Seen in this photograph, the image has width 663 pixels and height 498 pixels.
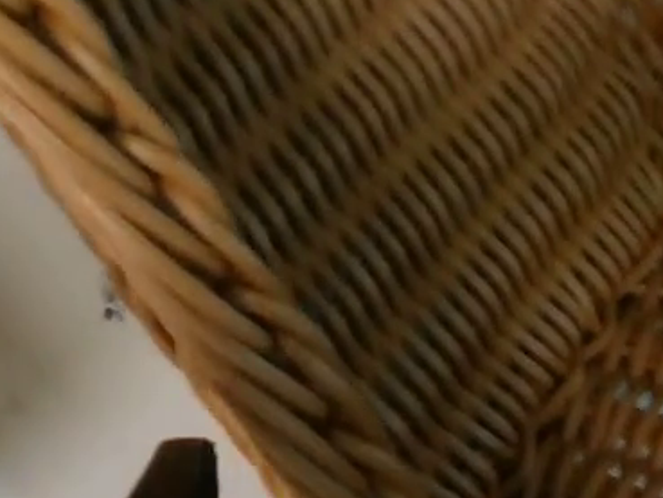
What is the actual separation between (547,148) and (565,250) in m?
0.03

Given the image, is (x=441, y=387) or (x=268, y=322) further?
(x=441, y=387)

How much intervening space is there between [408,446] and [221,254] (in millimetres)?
102

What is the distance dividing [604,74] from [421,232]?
3.01 inches

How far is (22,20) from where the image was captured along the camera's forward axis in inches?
4.99

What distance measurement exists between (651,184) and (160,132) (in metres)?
0.18

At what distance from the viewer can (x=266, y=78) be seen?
22.0cm

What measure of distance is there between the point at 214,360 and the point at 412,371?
9.9cm

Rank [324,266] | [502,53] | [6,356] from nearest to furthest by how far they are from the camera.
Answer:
[6,356]
[324,266]
[502,53]

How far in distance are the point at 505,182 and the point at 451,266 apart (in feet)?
0.09

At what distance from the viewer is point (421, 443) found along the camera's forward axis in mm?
234

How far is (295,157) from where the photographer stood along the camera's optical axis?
0.728 ft

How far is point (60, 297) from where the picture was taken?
0.20 meters

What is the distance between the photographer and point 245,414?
0.473ft

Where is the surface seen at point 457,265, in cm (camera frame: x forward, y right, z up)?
(24.7, 2.8, -0.4)

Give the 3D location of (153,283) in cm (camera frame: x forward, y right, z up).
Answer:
(13.8, -2.2, -0.4)

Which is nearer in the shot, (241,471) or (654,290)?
(241,471)

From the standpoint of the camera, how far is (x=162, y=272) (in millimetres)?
137

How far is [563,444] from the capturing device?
0.25m

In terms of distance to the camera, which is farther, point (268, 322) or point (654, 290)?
point (654, 290)

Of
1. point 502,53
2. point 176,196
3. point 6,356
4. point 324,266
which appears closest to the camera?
point 176,196

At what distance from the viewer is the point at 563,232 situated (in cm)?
26.8

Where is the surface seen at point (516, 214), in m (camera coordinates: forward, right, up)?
(0.259, 0.043, 0.008)
